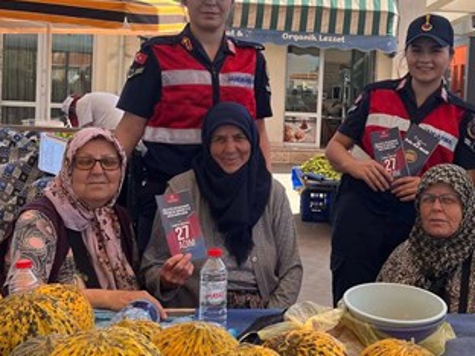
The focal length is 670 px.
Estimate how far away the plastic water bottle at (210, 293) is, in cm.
251.0
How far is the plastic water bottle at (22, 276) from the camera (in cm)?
217.0
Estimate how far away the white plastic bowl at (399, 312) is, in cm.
224.0
